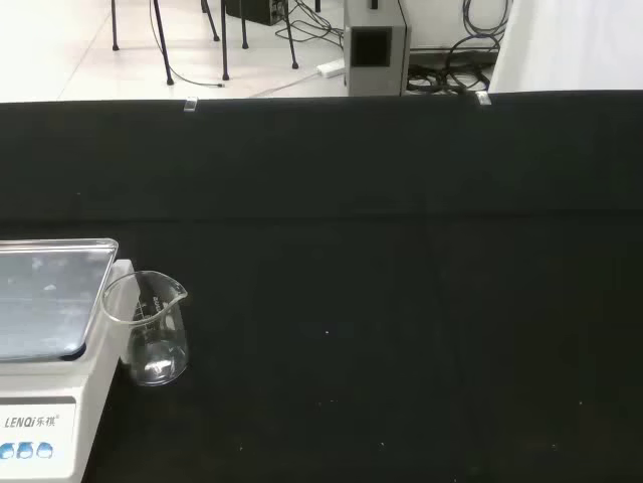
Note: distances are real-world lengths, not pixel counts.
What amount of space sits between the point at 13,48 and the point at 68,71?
1.224 ft

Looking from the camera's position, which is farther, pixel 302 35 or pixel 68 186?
pixel 302 35

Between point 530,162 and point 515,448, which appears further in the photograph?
point 530,162

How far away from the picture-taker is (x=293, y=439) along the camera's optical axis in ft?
1.841

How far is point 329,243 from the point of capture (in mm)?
762

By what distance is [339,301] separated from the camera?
2.258ft

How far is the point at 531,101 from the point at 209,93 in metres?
1.606

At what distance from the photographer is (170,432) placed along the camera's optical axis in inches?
22.45

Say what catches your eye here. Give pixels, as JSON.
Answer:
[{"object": "beaker", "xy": [152, 329]}]

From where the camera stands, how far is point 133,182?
33.61 inches

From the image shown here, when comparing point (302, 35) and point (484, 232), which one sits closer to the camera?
point (484, 232)

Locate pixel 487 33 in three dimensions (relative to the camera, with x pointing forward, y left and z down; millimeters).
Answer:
(2283, -603, -771)

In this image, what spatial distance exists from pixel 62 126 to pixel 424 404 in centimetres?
70.0

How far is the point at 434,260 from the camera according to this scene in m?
0.737

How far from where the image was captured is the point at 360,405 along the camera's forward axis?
0.588 metres

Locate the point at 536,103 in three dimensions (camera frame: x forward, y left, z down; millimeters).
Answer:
(1000, -342, -225)

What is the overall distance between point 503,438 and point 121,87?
221.7cm

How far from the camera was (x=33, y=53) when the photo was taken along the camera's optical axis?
262.8cm
